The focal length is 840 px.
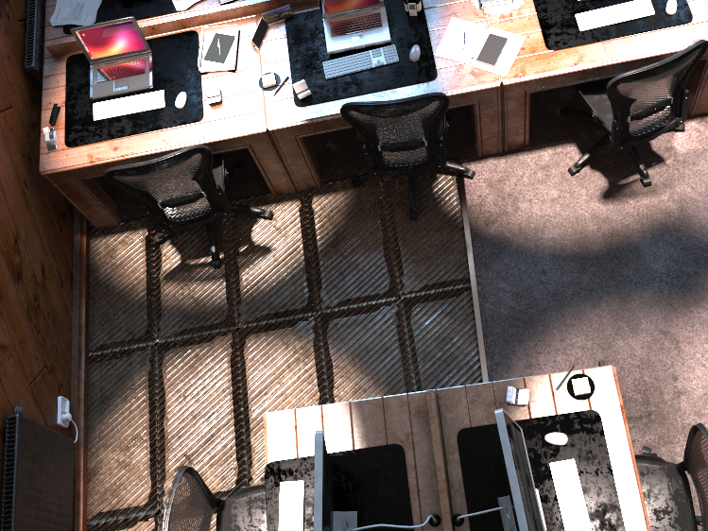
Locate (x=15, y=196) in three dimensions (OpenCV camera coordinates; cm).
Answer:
(-193, -40, 494)

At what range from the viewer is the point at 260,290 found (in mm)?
5306

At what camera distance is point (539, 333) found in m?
4.86

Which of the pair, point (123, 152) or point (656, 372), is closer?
point (656, 372)

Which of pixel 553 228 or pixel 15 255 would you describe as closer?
pixel 15 255

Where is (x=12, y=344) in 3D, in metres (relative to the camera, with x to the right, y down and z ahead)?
(-1.82, 0.42, 4.60)

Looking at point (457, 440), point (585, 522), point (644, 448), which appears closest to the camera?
point (585, 522)

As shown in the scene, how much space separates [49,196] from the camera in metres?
5.36

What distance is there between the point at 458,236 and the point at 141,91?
2.12 m

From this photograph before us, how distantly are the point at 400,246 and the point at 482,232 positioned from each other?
20.5 inches

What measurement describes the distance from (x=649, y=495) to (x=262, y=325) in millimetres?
2467

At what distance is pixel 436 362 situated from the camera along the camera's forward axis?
4.91 meters

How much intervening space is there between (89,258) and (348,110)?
217 centimetres

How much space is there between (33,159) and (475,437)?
3.20 metres

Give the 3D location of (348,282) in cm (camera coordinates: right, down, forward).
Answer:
(-3, 10, 522)

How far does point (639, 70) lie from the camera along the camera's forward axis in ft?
13.9

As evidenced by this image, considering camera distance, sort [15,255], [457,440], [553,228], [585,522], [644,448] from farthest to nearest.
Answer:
[553,228]
[15,255]
[644,448]
[457,440]
[585,522]

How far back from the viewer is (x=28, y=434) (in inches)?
174

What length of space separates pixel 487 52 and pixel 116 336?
9.37 ft

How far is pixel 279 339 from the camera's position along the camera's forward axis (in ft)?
16.9

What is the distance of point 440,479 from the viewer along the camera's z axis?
150 inches

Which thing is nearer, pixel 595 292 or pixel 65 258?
pixel 595 292

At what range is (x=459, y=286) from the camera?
508cm
